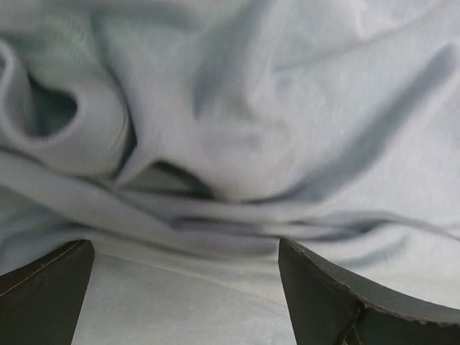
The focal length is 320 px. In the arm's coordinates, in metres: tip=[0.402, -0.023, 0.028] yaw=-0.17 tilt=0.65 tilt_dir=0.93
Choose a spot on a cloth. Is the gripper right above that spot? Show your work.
Cloth: pixel (329, 126)
Going straight down, the gripper lands at: (180, 239)
Error right in the image ~ 0.092 m
Error up in the image ~ 0.050 m
Image right, in the arm's axes = (cos(yaw), sin(yaw)) = (cos(-0.17), sin(-0.17)) = (0.986, -0.169)
Image up, in the arm's axes = (-sin(yaw), cos(yaw)) = (0.169, 0.986)
Move = error right * image right + error up * image up = 0.092 * (0.986, -0.169) + 0.050 * (0.169, 0.986) = (0.099, 0.034) m
Target = tip + move = (0.402, -0.023) + (0.099, 0.034) = (0.501, 0.011) m
Distance to move = sqrt(0.099**2 + 0.034**2) = 0.105 m
Lined up (within 0.02 m)? 0.105 >= 0.02, so no
